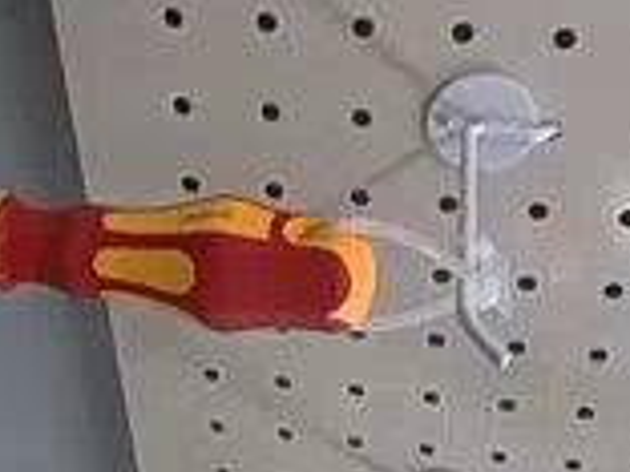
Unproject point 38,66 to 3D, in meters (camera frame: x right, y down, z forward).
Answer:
(-0.100, -0.061, 0.319)

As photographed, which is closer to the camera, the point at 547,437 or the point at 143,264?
the point at 143,264

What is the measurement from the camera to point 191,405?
0.360 m

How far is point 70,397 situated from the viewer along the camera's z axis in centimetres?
41.4

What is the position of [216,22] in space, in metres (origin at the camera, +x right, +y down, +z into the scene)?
(-0.030, -0.064, 0.266)

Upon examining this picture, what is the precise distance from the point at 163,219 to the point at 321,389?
154 mm

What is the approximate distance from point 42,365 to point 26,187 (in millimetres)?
97

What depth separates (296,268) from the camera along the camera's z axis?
0.654 feet

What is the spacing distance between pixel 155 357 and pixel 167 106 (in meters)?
0.111

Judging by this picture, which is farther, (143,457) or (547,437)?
(143,457)

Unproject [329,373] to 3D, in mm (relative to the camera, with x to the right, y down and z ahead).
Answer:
(5, 53, 337)

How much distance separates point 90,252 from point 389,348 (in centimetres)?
14.7

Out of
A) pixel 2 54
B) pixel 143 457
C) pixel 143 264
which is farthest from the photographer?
pixel 143 457

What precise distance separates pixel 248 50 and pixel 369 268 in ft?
0.316

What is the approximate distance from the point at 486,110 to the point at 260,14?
73 mm

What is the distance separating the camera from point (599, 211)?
0.916 feet

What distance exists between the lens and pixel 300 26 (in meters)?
0.262

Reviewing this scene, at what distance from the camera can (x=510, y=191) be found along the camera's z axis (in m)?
0.280

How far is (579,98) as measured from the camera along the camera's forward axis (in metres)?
0.259

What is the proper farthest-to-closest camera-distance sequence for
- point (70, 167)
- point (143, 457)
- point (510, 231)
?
point (143, 457) > point (70, 167) > point (510, 231)

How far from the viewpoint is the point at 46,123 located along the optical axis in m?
0.332

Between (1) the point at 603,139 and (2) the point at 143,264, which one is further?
(1) the point at 603,139

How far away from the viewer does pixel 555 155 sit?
0.271m
